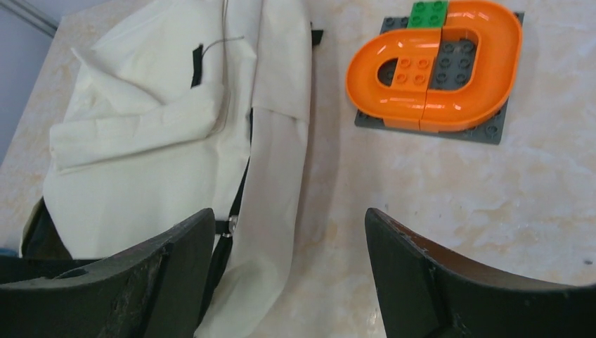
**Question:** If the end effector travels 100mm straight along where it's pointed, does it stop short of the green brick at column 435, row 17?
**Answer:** yes

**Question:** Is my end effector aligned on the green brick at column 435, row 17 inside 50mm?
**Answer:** no

